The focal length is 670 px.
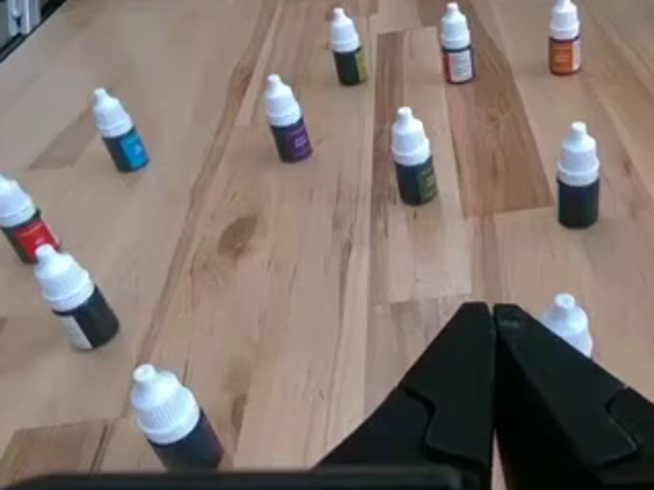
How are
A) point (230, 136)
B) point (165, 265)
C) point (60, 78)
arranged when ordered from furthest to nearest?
point (60, 78)
point (230, 136)
point (165, 265)

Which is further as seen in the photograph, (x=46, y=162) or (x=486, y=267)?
(x=46, y=162)

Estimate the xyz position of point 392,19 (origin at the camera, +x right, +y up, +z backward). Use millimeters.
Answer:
(51, 175, -510)

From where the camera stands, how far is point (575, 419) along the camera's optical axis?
0.212ft

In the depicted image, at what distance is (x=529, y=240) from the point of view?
0.938ft

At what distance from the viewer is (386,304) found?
277mm

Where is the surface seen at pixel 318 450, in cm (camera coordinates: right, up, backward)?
(-0.2, -6.9, -23.2)

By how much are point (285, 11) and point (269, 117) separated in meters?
0.246

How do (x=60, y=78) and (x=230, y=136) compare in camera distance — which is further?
(x=60, y=78)

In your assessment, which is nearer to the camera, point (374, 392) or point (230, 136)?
point (374, 392)

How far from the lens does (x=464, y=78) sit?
406 mm

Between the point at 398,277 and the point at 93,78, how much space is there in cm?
35.1

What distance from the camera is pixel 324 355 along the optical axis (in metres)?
0.264

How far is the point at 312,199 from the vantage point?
13.60 inches

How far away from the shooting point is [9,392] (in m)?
0.288

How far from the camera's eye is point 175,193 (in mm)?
378

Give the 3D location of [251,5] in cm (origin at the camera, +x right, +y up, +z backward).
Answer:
(-6.5, 21.1, -59.4)

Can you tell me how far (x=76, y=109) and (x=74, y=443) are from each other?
0.299 metres

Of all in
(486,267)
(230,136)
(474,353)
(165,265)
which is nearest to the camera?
(474,353)

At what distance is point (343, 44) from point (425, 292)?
0.673ft

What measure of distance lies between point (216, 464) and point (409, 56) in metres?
0.314

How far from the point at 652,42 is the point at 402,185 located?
21.7 centimetres

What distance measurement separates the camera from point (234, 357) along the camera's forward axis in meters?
0.274
